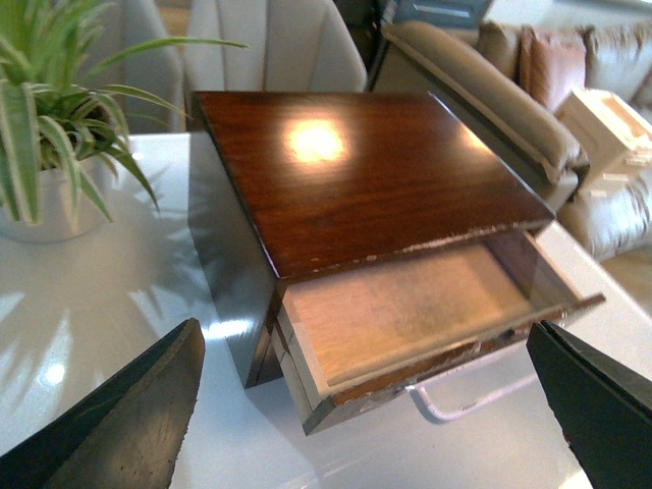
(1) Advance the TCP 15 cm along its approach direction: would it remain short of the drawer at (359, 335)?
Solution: Yes.
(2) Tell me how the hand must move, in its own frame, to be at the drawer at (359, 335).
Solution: Right: 2.2 cm, down: 19.5 cm, forward: 21.3 cm.
